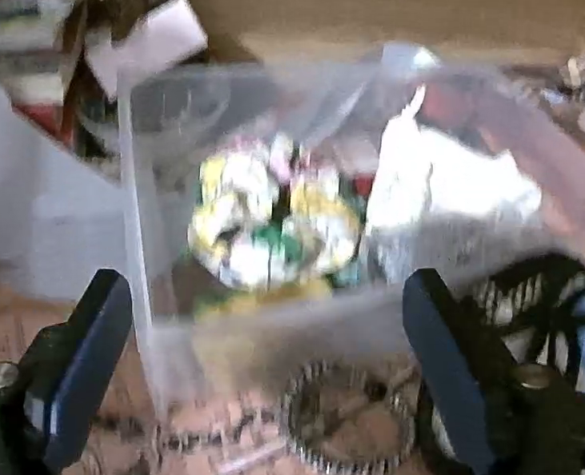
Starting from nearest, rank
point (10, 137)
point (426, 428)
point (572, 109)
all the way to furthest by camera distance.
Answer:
1. point (426, 428)
2. point (10, 137)
3. point (572, 109)

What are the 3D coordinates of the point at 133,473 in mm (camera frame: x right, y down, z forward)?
(-65, 103, 185)

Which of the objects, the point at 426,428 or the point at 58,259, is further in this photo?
the point at 58,259

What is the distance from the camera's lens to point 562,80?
0.461 metres

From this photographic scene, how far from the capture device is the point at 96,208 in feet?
0.900

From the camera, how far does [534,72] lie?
461mm

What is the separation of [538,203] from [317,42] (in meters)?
0.224

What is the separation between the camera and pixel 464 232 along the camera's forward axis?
0.716ft

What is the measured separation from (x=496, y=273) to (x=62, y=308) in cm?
20.5

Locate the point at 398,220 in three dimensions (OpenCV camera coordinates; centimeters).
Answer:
(5.4, -0.8, 24.7)

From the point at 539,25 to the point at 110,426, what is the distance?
50.6 cm

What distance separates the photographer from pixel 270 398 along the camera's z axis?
0.218 meters

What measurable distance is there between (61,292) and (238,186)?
4.23 inches

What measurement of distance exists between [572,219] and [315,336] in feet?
0.631

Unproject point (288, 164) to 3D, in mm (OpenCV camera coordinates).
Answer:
(-2, -37, 244)

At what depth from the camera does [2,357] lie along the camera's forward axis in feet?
0.684

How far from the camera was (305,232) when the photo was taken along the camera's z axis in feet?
0.718

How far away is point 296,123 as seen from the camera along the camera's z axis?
0.331 meters

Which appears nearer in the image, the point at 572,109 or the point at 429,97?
the point at 429,97

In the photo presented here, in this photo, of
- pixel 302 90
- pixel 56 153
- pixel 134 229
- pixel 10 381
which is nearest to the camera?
pixel 10 381

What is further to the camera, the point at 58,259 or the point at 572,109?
the point at 572,109

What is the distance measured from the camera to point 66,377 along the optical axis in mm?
77

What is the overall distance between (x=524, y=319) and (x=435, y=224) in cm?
6.4
